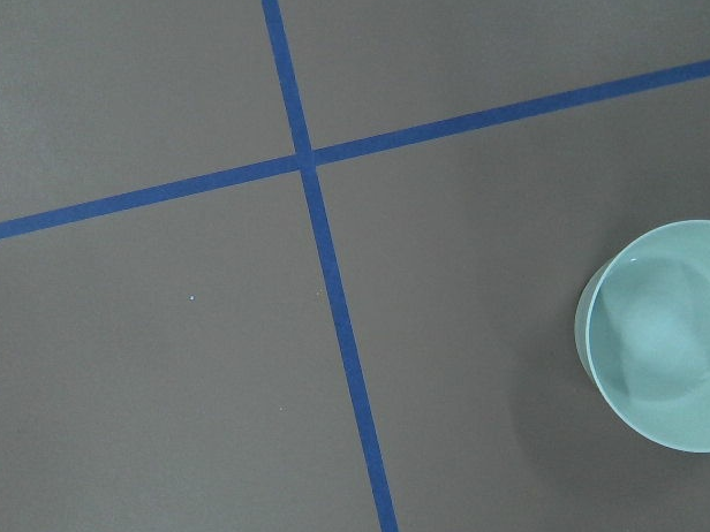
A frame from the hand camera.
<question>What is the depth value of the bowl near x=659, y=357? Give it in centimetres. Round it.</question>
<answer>33</answer>
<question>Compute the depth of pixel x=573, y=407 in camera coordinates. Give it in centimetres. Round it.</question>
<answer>33</answer>
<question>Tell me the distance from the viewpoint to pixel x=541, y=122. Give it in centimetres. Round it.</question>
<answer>33</answer>
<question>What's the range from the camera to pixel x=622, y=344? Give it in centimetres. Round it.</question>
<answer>33</answer>
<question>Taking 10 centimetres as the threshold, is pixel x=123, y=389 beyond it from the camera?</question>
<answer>yes</answer>
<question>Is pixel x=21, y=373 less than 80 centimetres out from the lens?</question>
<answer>yes</answer>
